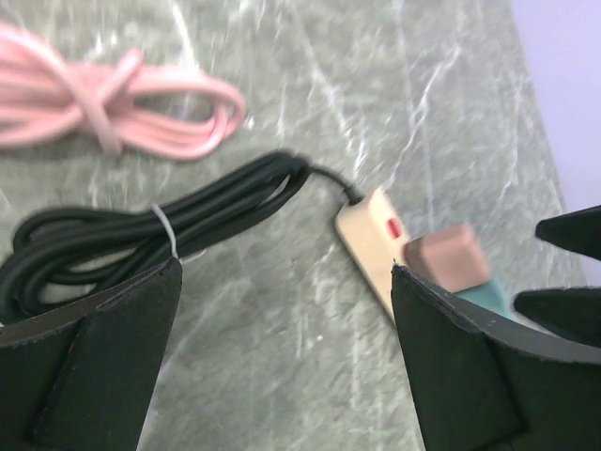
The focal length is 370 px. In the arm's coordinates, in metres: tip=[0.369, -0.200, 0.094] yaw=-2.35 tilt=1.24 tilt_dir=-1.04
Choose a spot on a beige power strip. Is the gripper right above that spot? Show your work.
Beige power strip: pixel (372, 232)
Spot straight below the gripper: (202, 288)
Offset right in the image ≈ 0.104 m
Offset up in the image ≈ 0.043 m
Image right, in the arm's axes = (cos(yaw), sin(yaw)) = (cos(-2.35), sin(-2.35)) = (-0.703, -0.711)
Image up, in the arm's axes = (-sin(yaw), cos(yaw)) = (0.711, -0.703)
Move = offset right × image right + offset up × image up = 0.104 × (-0.703, -0.711) + 0.043 × (0.711, -0.703) = (-0.043, -0.104) m
Goal = tip + move = (0.369, -0.200) + (-0.043, -0.104) = (0.326, -0.304) m
Distance to move = √((-0.043)² + (-0.104)²) = 0.113 m
Lined up (within 0.02 m)? 0.113 ≥ 0.02, so no
